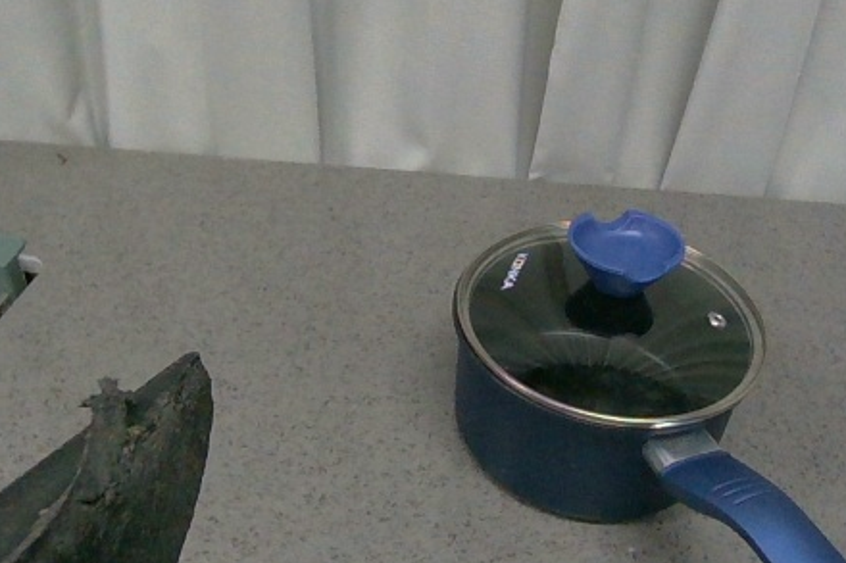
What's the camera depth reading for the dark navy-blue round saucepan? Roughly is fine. Approximately 386 mm.
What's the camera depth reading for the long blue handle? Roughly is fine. Approximately 289 mm.
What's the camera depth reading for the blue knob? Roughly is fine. Approximately 409 mm.
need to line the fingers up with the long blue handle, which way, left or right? Right.
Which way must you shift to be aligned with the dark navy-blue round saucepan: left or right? Right.
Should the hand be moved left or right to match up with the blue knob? Right.
